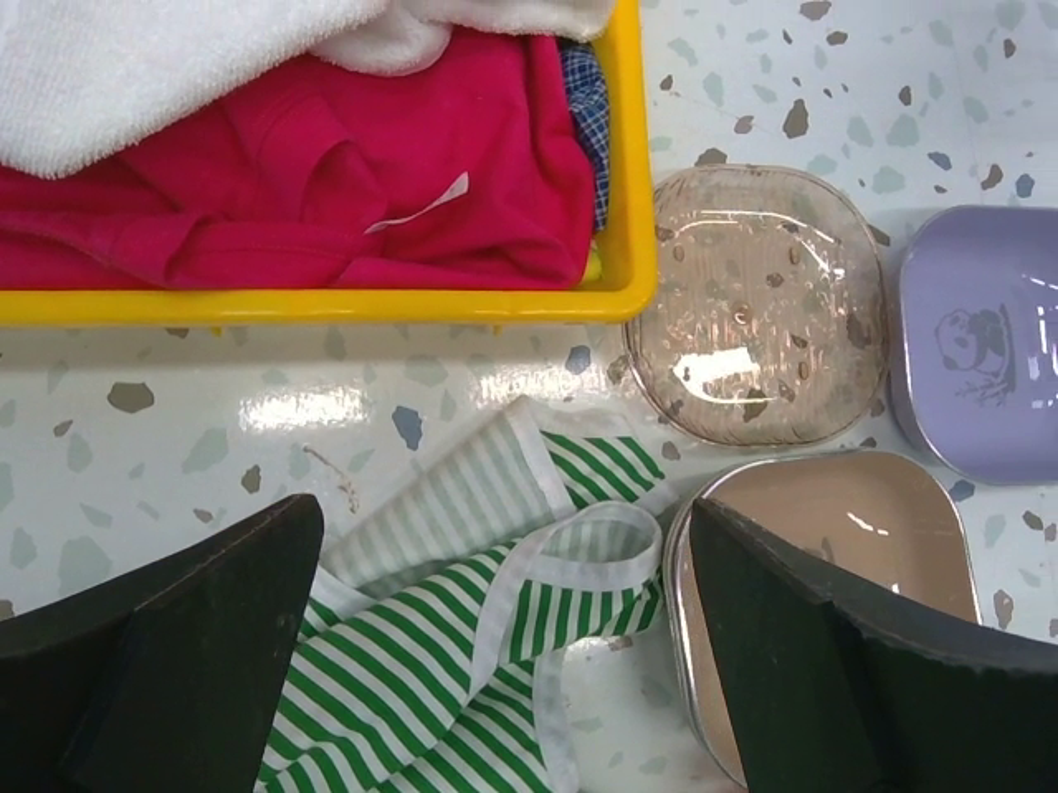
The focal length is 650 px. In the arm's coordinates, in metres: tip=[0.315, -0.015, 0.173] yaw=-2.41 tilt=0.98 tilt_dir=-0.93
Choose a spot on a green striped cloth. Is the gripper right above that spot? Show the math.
Green striped cloth: pixel (430, 660)
Where the gripper would land: (471, 499)
Error right in the picture ≈ -0.016 m
Error up in the picture ≈ -0.061 m
Picture right, in the arm's axes = (cos(yaw), sin(yaw)) = (cos(-2.41), sin(-2.41)) = (-0.744, -0.668)
Picture up, in the arm's axes = (-sin(yaw), cos(yaw)) = (0.668, -0.744)
Move = error right × picture right + error up × picture up = -0.016 × (-0.744, -0.668) + (-0.061) × (0.668, -0.744) = (-0.029, 0.056) m
Goal = tip + move = (0.315, -0.015) + (-0.029, 0.056) = (0.286, 0.041) m
Distance to move = √((-0.029)² + 0.056²) = 0.063 m
Lined up (within 0.02 m)? 0.063 ≥ 0.02, so no
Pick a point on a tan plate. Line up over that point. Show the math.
Tan plate: pixel (752, 306)
Where the gripper would land: (471, 499)
Error right in the picture ≈ 0.148 m
Error up in the picture ≈ 0.101 m
Picture right, in the arm's axes = (cos(yaw), sin(yaw)) = (cos(-2.41), sin(-2.41)) = (-0.744, -0.668)
Picture up, in the arm's axes = (-sin(yaw), cos(yaw)) = (0.668, -0.744)
Move = error right × picture right + error up × picture up = 0.148 × (-0.744, -0.668) + 0.101 × (0.668, -0.744) = (-0.043, -0.174) m
Goal = tip + move = (0.315, -0.015) + (-0.043, -0.174) = (0.272, -0.189) m
Distance to move = √((-0.043)² + (-0.174)²) = 0.179 m
Lined up before the move (within 0.02 m)? 0.179 ≥ 0.02, so no
